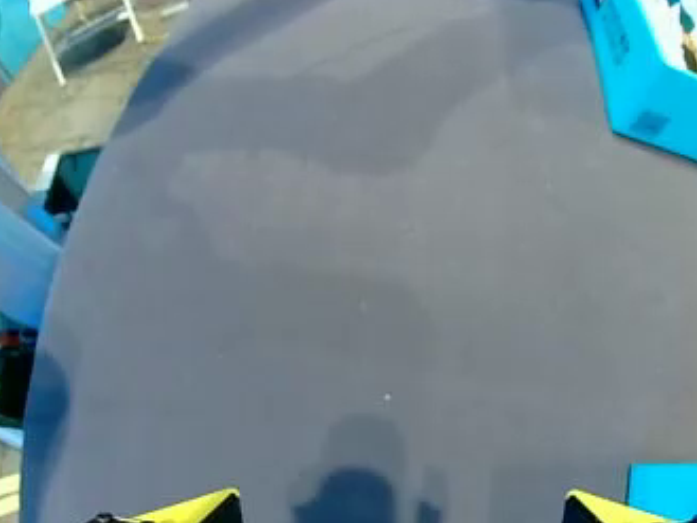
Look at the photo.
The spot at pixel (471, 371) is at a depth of 15.1 in.
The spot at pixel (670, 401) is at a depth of 14.1 in.
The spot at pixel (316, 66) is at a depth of 21.4 in.
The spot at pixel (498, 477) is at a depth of 13.6 in.
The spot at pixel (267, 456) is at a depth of 14.3 in.
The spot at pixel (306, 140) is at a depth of 19.4 in.
